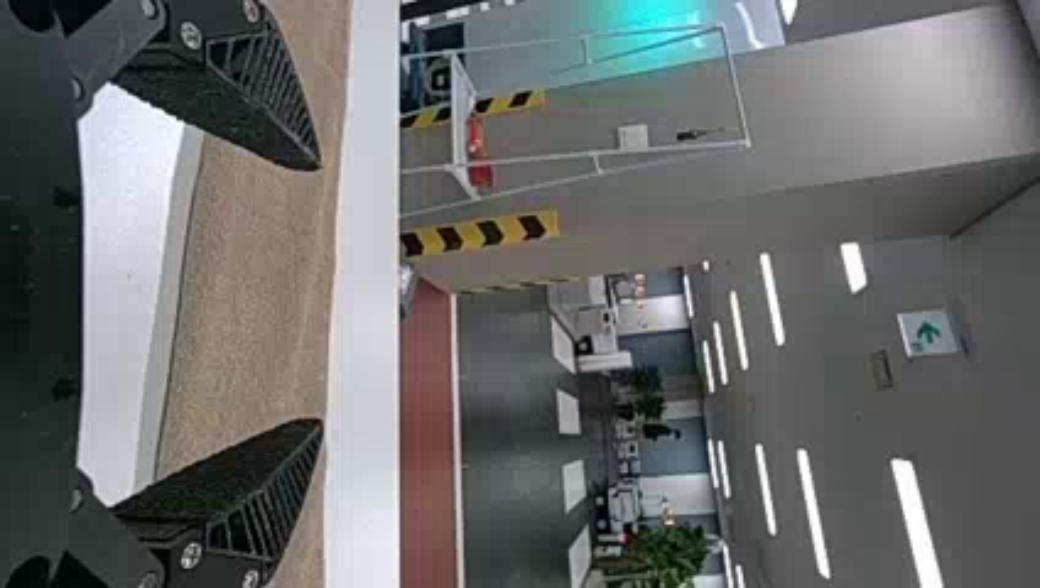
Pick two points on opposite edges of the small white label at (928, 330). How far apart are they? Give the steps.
True span ≈ 21.1 cm
Edges: (927, 313), (931, 354)
Span in the image = √((931 − 927)² + (354 − 313)²) = 41 px
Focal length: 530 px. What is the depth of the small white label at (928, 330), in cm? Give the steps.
Distance = focal length × true span / span in the image = 530 × 21.1 / 41 = 272.8 cm
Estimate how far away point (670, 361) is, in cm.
1380.6
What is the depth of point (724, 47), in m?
2.15
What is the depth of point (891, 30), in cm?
219.0
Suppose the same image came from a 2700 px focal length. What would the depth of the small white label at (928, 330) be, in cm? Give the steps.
Distance = focal length × true span / span in the image = 2700 × 21.1 / 41 = 1389.5 cm
